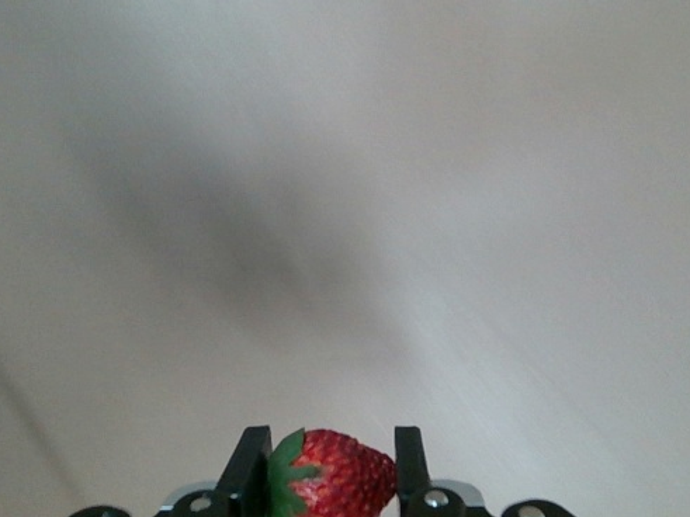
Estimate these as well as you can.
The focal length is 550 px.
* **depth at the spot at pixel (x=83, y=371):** 26.0 cm
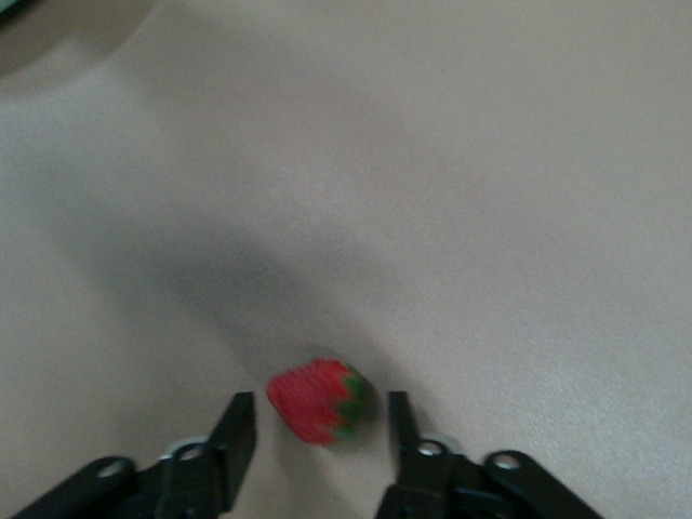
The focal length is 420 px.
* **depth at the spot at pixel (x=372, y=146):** 18.8 cm
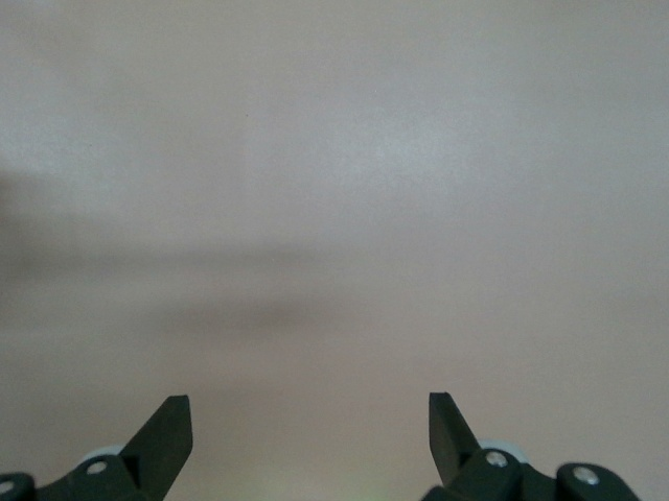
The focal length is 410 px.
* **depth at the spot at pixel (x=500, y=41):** 58.4 cm
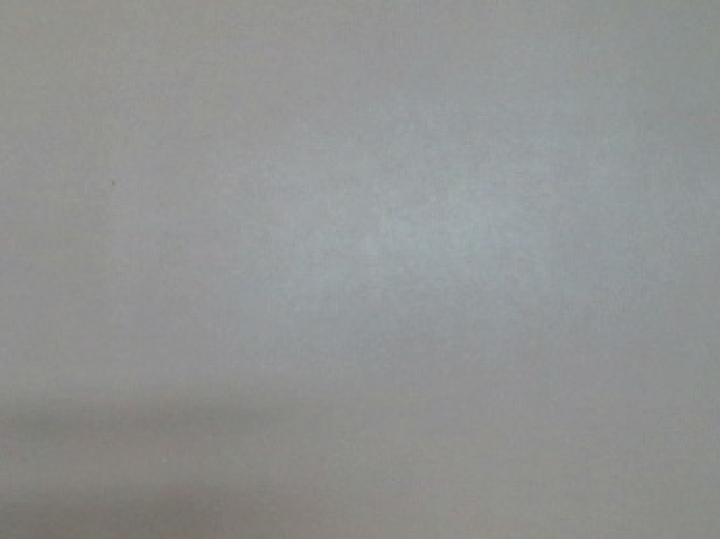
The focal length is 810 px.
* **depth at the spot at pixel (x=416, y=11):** 63.2 cm
